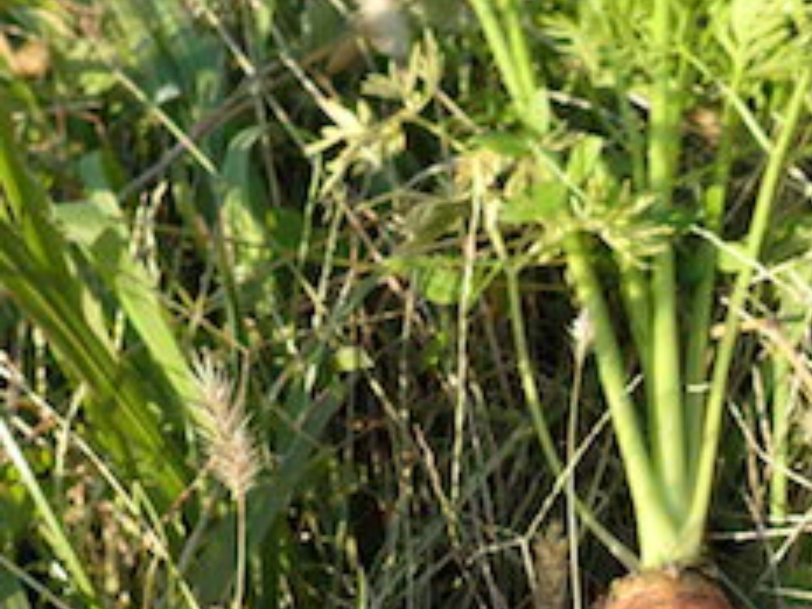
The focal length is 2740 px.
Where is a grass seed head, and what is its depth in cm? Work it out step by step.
Position in the image: (225, 428)
Opposite edges: (204, 355), (243, 498)
Apparent size = sqrt((243 - 204)^2 + (498 - 355)^2) = 148 px
True size ≈ 3.3 cm
Distance = focal length * true size / apparent size = 2740 * 3.3 / 148 = 61.1 cm
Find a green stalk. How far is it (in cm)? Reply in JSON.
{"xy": [666, 260], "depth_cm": 69.7}
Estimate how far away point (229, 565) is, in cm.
66.3
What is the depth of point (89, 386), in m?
0.66
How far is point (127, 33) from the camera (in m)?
0.77
